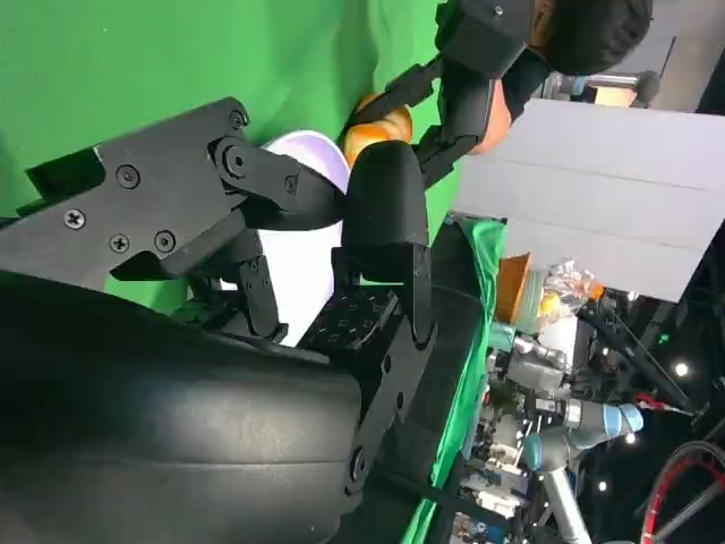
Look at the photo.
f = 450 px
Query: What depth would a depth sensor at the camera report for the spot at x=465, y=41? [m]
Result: 0.275
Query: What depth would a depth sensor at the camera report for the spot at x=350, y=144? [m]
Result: 0.347
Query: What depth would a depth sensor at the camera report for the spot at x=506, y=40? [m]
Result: 0.270
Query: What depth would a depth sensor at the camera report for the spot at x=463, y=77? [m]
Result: 0.307
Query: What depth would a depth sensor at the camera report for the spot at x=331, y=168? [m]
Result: 0.310
